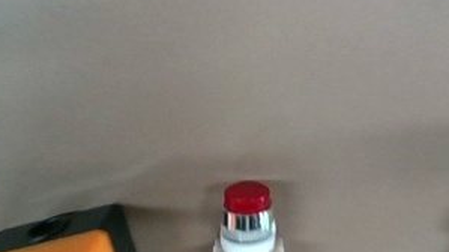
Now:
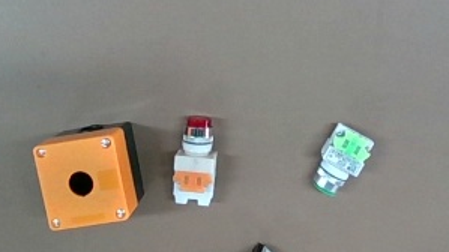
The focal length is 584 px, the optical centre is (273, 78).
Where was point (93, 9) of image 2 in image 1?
[21, 4]
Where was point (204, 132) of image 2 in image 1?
[260, 220]
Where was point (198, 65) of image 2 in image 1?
[235, 89]
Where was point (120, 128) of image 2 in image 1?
[102, 231]
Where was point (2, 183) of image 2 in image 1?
out of view
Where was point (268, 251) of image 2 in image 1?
out of view
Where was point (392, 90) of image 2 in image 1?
out of view
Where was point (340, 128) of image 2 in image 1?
out of view
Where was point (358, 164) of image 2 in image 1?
out of view
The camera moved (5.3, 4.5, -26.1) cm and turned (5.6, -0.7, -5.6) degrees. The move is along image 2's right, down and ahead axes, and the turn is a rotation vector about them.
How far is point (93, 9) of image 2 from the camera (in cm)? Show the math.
In image 1: (21, 4)
Lens distortion: small
With the camera's turn undone = (21, 4) rotated by (-5.6, 0.7, 5.6) degrees = (37, 38)
Disparity in x = 37 − 93 = -56 px
Pixels from centre = 37 − 273 = -236 px
Depth = (focal length × move right − pixels from centre × move ahead) ÷ disparity = (584 × 5.3 − (-236) × (-26.1)) ÷ (-56) = (3095.2 − 6159.6) ÷ (-56) = -3064.4 ÷ (-56) = 54.7 cm
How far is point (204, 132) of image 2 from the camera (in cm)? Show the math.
In image 1: (260, 220)
Lens distortion: small
With the camera's turn undone = (260, 220) rotated by (-5.6, 0.7, 5.6) degrees = (250, 280)
Disparity in y = 280 − 132 = 148 px
Pixels from centre = 280 − 78 = 202 px
Depth = (focal length × move down − pixels from centre × move ahead) ÷ disparity = (584 × 4.5 − 202 × (-26.1)) ÷ 148 = (2628 − (-5272.2)) ÷ 148 = 7900.2 ÷ 148 = 53.4 cm
